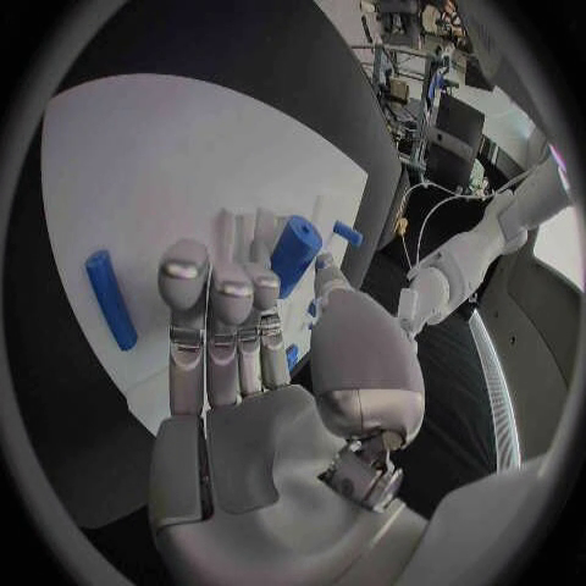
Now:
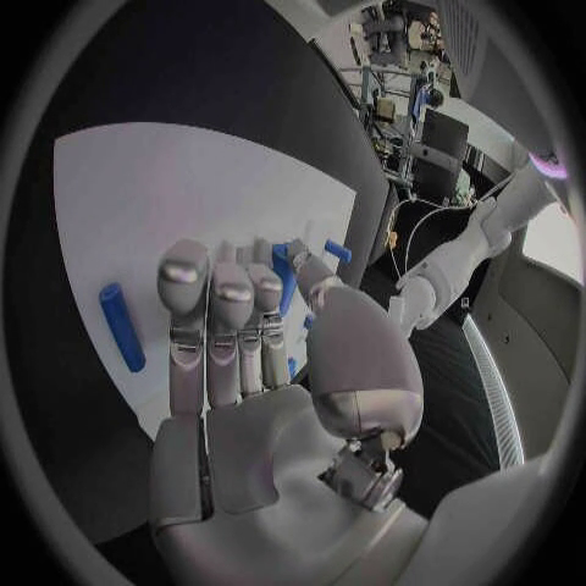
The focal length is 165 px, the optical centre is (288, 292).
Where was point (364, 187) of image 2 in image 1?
[375, 167]
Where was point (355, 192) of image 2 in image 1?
[366, 173]
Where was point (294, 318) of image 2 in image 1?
[298, 303]
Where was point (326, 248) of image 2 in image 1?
[335, 230]
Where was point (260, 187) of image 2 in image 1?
[263, 156]
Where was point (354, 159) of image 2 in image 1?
[367, 135]
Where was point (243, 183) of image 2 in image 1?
[243, 151]
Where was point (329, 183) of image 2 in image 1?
[339, 158]
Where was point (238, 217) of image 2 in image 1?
[238, 189]
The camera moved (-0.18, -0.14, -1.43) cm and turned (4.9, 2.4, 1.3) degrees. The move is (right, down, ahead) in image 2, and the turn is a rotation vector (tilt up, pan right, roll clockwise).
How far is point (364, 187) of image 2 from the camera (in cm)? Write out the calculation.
In image 1: (375, 167)
Lens distortion: too large to triangulate
Depth by eye ≈ 31.9 cm
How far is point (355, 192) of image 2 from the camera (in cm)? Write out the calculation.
In image 1: (366, 173)
Lens distortion: too large to triangulate
Depth by eye ≈ 29.3 cm
